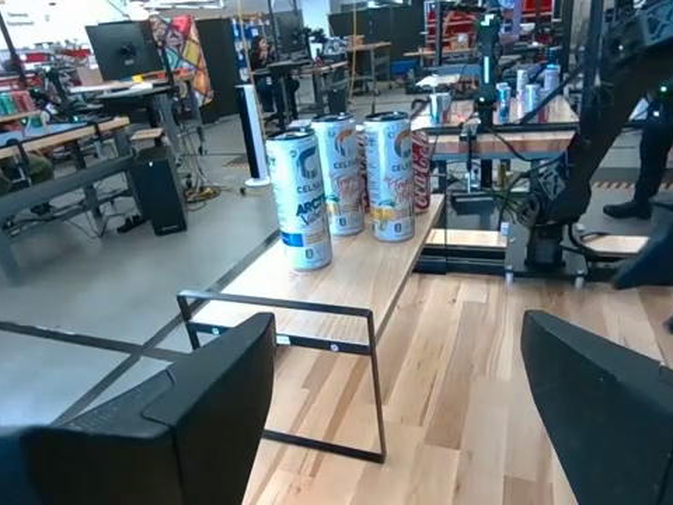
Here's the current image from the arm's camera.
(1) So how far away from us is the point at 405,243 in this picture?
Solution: About 58.1 centimeters from the camera.
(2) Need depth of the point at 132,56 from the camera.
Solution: It's about 400.2 centimeters away.
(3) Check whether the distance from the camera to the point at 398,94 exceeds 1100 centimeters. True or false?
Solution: False.
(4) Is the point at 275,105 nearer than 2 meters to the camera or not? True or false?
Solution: False.
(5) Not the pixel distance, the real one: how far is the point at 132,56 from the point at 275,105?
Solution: approx 139.5 centimeters
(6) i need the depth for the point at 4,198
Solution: The camera is 296.6 centimeters from the point at 4,198.
